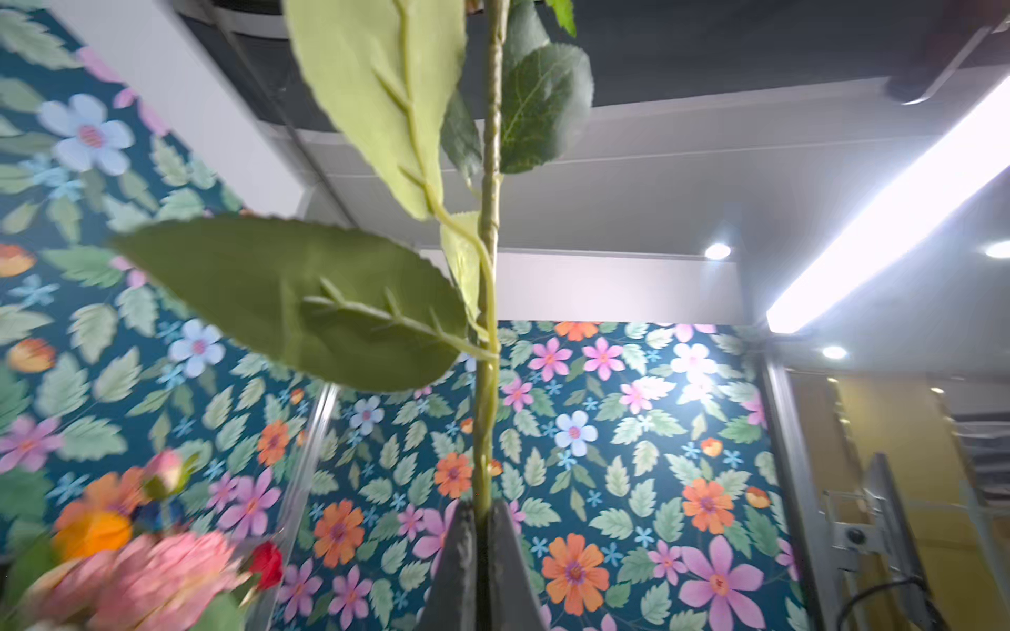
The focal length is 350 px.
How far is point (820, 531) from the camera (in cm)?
60.1
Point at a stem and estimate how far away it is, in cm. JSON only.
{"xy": [492, 189], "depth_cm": 8.3}
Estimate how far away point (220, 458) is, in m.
0.64
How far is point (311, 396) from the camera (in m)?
0.87
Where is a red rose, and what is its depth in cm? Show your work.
Location: (264, 561)
Opposite edges: (257, 546), (275, 584)
Apparent size = √((275 - 257)² + (584 - 546)²) = 42 px
Real size ≈ 5.9 cm
Depth = focal length × real size / apparent size = 350 × 5.9 / 42 = 49.2 cm
